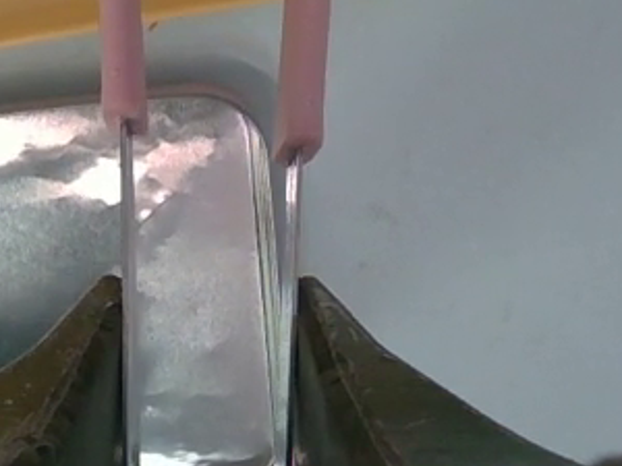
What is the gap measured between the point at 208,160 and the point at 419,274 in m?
0.087

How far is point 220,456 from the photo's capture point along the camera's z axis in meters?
0.347

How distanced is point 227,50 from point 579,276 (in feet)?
0.495

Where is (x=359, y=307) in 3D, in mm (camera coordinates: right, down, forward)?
(16, 25, 314)

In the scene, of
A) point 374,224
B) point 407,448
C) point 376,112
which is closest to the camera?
point 407,448

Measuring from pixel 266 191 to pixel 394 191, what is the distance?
4.2cm

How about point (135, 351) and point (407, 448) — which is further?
point (135, 351)

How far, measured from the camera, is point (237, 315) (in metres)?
0.306

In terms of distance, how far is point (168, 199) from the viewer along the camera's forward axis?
0.900 feet

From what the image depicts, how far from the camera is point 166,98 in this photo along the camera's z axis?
9.91 inches

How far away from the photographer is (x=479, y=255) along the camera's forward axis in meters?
0.308

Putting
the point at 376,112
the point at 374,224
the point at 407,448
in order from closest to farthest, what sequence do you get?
the point at 407,448 < the point at 376,112 < the point at 374,224

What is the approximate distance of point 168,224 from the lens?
0.279 m

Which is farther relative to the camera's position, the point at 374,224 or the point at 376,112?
the point at 374,224

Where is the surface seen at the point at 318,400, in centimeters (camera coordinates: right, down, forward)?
(0.0, 1.9, 10.2)

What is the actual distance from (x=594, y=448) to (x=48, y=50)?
0.879 ft

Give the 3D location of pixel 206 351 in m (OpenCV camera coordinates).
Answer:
(-0.038, 0.041, 0.314)

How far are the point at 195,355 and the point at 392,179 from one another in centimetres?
9.4

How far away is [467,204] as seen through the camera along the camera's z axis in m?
0.295

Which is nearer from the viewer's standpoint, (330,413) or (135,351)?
(330,413)

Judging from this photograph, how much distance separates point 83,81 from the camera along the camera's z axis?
0.248 m

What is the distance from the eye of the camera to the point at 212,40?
0.247 meters

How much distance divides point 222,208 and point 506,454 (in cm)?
20.7
